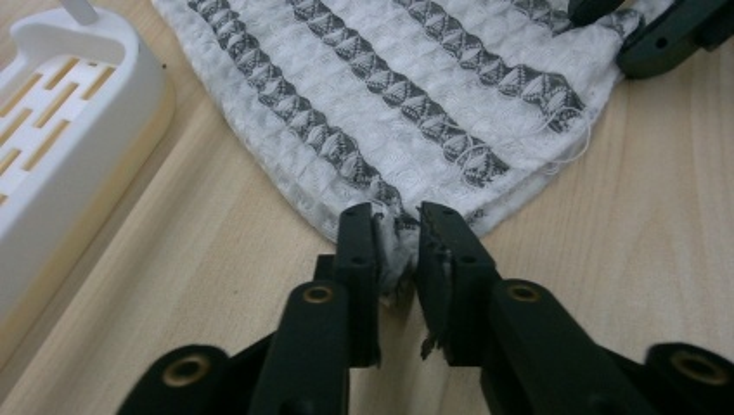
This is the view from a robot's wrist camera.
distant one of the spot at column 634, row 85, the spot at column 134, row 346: the spot at column 634, row 85
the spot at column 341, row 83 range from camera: 143 mm
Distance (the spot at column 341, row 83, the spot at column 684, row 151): 119 mm
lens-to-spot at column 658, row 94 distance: 132 mm
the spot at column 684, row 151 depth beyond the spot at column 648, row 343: 22 mm
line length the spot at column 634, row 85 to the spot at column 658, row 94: 8 mm
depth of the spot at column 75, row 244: 115 mm
